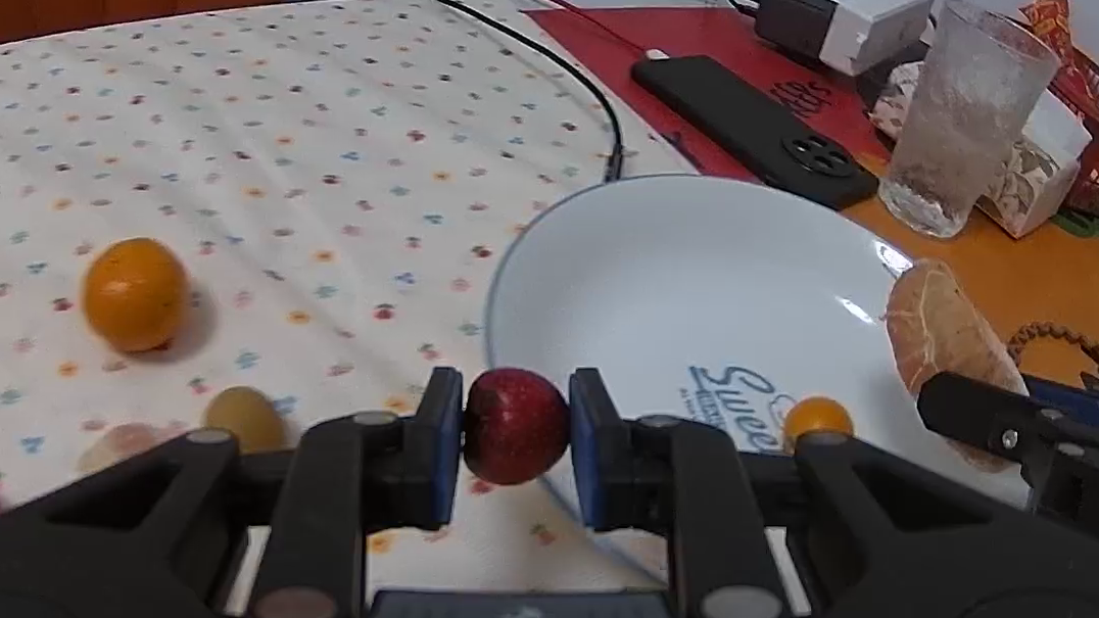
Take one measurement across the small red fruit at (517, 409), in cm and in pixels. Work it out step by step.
Actual size: about 2.3 cm
Endpoints: (517, 369), (517, 484)
Apparent size = 484 - 369 = 115 px
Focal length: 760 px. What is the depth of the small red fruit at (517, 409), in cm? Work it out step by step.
Distance = focal length * actual size / apparent size = 760 * 2.3 / 115 = 15.2 cm
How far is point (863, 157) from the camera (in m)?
0.47
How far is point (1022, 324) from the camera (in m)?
0.35
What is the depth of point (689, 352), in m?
0.29
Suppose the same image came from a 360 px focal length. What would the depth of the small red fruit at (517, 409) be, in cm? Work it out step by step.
Distance = focal length * actual size / apparent size = 360 * 2.3 / 115 = 7.2 cm
